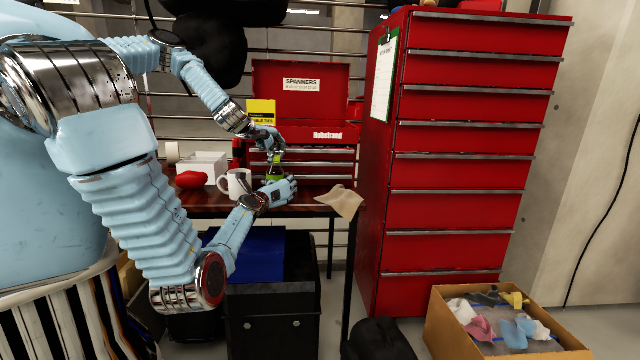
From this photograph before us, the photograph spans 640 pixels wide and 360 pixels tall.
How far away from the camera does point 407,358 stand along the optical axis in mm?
899

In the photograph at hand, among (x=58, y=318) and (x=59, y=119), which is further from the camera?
(x=58, y=318)

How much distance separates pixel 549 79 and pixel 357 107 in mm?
5849

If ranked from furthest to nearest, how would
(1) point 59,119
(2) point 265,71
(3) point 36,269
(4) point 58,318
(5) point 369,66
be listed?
(5) point 369,66
(2) point 265,71
(4) point 58,318
(3) point 36,269
(1) point 59,119

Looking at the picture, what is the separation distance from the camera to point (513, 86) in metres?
0.98

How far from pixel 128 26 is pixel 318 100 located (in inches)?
548.14

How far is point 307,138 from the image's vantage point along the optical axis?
39.69 inches

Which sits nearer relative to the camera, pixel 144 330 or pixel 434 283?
pixel 144 330

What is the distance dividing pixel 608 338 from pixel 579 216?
606mm

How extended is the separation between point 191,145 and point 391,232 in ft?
16.56

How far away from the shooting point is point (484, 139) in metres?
1.03

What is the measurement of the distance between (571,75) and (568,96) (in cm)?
9.3

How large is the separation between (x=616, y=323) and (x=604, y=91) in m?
1.19

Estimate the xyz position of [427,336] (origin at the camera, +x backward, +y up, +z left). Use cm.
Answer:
(-123.0, -70.5, -48.4)

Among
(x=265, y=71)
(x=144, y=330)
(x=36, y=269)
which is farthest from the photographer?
(x=265, y=71)

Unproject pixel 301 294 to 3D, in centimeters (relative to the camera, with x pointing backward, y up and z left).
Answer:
(-98.9, -41.5, 6.7)

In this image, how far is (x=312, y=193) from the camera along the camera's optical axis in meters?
1.02

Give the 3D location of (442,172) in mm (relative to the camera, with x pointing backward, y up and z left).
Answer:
(-1058, 29, -475)

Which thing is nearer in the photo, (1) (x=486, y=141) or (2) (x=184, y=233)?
(2) (x=184, y=233)

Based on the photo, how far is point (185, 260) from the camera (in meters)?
0.40

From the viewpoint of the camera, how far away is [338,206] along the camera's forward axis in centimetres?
92.3

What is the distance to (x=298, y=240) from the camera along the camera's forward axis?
1.27 m

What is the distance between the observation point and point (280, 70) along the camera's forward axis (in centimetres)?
118.3
